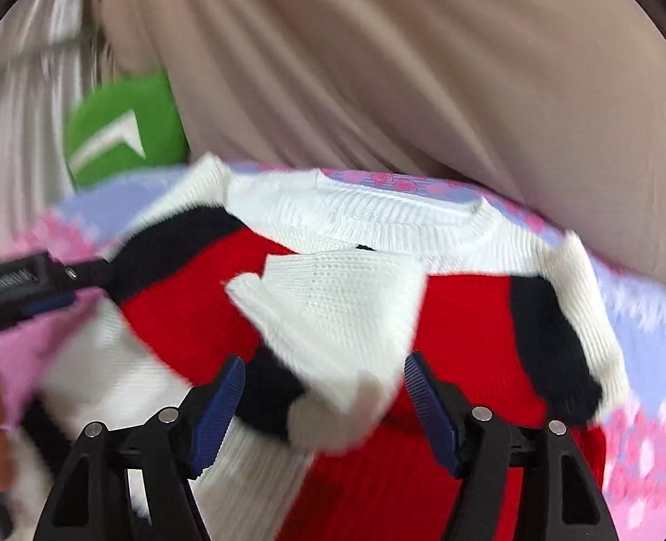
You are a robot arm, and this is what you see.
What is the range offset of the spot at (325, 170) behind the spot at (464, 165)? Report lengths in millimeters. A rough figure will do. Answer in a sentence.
Taking the spot at (464, 165) as the reference, the spot at (325, 170) is farther away by 99 mm.
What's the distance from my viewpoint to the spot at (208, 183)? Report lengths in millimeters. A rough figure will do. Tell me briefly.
The spot at (208, 183) sits 301 mm from the camera.
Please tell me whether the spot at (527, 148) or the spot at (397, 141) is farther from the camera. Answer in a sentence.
Of the spot at (527, 148) and the spot at (397, 141), the one with the larger depth is the spot at (397, 141).
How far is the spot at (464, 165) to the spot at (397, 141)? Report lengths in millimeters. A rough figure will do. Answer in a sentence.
Measured point to point, the spot at (464, 165) and the spot at (397, 141) are 106 mm apart.
